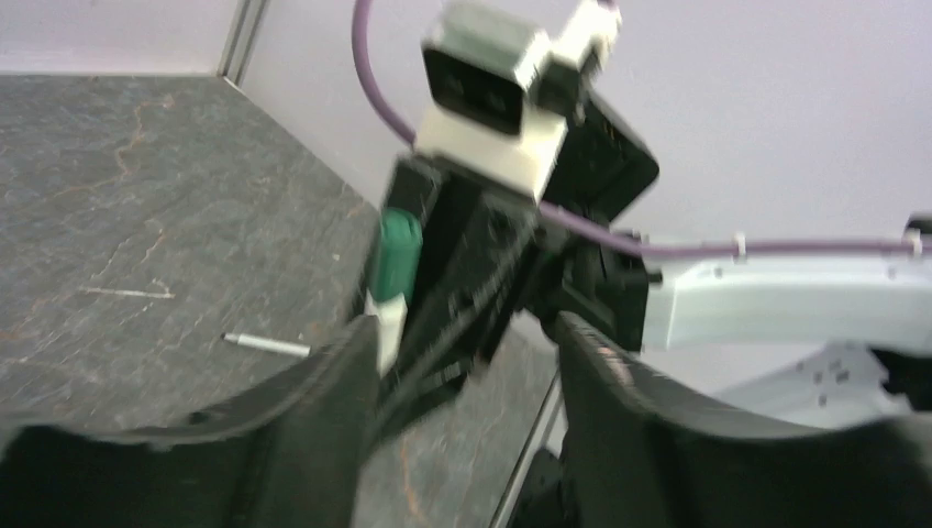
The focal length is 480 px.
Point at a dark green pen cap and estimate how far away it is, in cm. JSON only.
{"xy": [396, 255], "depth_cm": 14.1}
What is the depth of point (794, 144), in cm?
54.0
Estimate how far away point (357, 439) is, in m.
0.115
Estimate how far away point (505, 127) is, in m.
0.189
